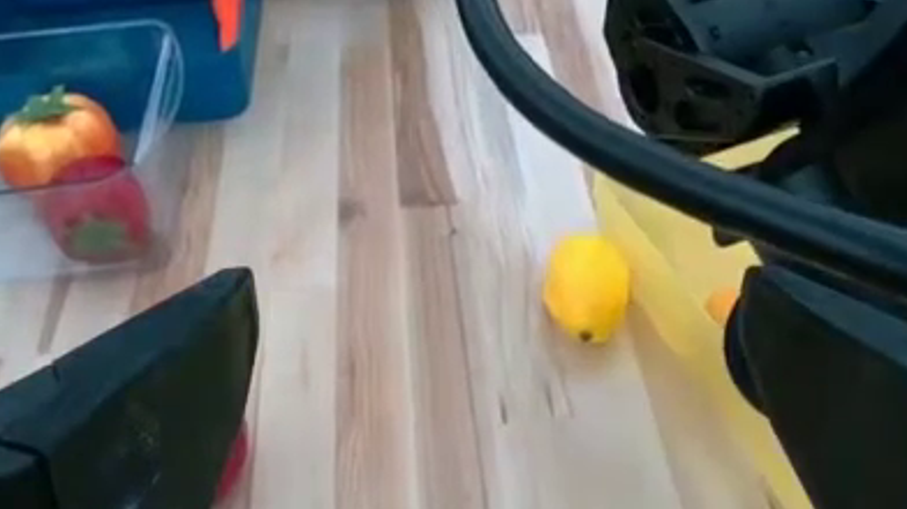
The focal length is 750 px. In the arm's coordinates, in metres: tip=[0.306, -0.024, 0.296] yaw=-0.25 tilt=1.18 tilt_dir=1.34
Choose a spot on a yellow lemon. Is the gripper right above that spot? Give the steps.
Yellow lemon: at (588, 278)
Going straight down, the gripper lands: below the image
Error right in the image ~ 0.064 m
Error up in the image ~ 0.205 m
Image right, in the arm's axes = (cos(yaw), sin(yaw)) = (cos(-0.25), sin(-0.25)) = (0.969, -0.247)
Image up, in the arm's axes = (-sin(yaw), cos(yaw)) = (0.247, 0.969)
Move = error right * image right + error up * image up = 0.064 * (0.969, -0.247) + 0.205 * (0.247, 0.969) = (0.113, 0.183) m
New position = tip + move = (0.306, -0.024) + (0.113, 0.183) = (0.419, 0.159) m
Length of the move = sqrt(0.113**2 + 0.183**2) = 0.215 m
Lined up (within 0.02 m)? 0.215 >= 0.02, so no
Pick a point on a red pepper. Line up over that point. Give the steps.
Red pepper: at (93, 207)
Going straight down, the gripper lands: below the image
Error right in the image ~ -0.223 m
Error up in the image ~ 0.243 m
Image right, in the arm's axes = (cos(yaw), sin(yaw)) = (cos(-0.25), sin(-0.25)) = (0.969, -0.247)
Image up, in the arm's axes = (-sin(yaw), cos(yaw)) = (0.247, 0.969)
Move = error right * image right + error up * image up = -0.223 * (0.969, -0.247) + 0.243 * (0.247, 0.969) = (-0.156, 0.291) m
New position = tip + move = (0.306, -0.024) + (-0.156, 0.291) = (0.150, 0.267) m
Length of the move = sqrt((-0.156)**2 + 0.291**2) = 0.330 m
Lined up already (within 0.02 m)? 0.330 >= 0.02, so no
